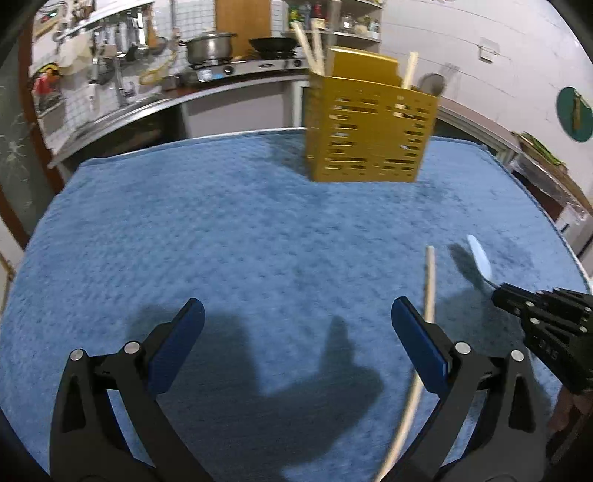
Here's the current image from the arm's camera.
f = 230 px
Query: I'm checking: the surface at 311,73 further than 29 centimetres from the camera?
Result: no
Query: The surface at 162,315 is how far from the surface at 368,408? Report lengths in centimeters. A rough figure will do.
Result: approx 16 centimetres
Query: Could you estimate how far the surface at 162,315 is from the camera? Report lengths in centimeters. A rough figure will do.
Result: Approximately 15 centimetres.
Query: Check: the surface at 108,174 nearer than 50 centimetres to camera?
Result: yes
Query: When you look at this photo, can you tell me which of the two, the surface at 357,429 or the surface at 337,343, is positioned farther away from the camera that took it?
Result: The surface at 337,343 is the more distant one.
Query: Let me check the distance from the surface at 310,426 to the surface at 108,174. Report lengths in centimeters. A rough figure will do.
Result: About 46 centimetres, straight-line.
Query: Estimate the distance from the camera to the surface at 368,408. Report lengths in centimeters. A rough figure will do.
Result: Its depth is about 11 centimetres.
